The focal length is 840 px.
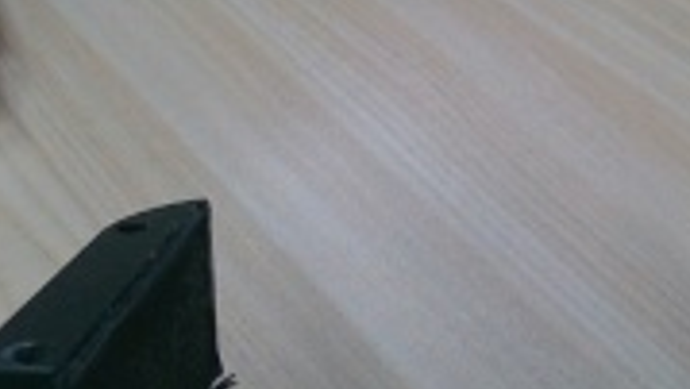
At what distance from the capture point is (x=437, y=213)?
0.164m

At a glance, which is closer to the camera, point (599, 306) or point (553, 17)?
point (599, 306)

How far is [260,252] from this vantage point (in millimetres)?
161

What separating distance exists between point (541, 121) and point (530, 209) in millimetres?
23

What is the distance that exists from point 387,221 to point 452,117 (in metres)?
0.030

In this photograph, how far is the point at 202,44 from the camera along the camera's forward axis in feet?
0.633

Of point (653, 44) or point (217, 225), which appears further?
point (653, 44)

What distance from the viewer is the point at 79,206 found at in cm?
16.9

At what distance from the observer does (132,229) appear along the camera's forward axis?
0.304 ft

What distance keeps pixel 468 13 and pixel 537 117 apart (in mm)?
34

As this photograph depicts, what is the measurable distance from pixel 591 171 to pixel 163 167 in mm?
87

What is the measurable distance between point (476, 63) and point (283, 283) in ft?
0.223

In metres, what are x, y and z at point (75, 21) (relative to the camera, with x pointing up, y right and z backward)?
(0.040, -0.061, -0.198)

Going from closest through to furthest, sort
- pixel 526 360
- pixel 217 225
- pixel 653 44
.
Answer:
pixel 526 360, pixel 217 225, pixel 653 44

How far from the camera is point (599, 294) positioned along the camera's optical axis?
0.499 feet

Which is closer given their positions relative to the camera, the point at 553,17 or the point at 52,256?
the point at 52,256

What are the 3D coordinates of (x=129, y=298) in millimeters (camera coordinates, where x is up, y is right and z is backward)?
(-9, -19, -79)

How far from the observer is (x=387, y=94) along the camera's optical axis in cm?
18.2

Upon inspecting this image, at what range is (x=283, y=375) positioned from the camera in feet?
0.481

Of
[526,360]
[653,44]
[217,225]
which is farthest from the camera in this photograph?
[653,44]

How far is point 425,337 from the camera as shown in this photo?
149 millimetres

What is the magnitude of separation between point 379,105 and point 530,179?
3.6 cm

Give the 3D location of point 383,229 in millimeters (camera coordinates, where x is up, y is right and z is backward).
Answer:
(-7, 8, -163)
